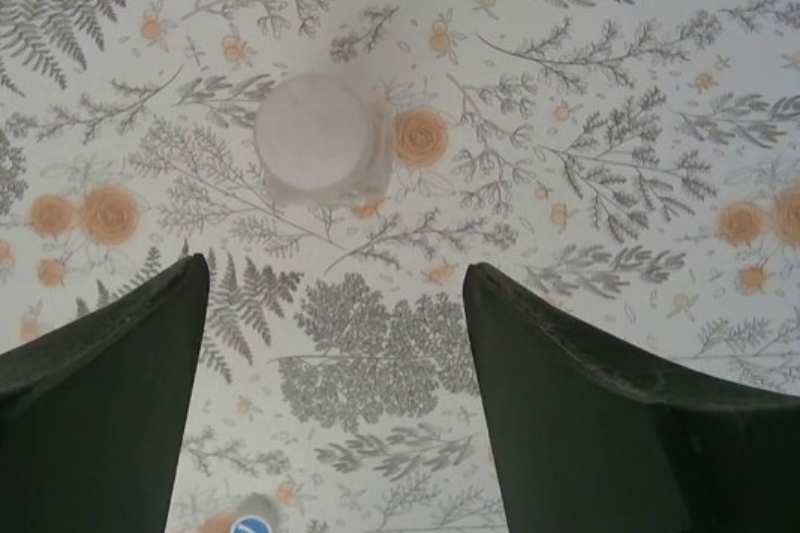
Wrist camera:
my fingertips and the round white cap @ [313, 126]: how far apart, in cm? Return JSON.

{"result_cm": 6.1}

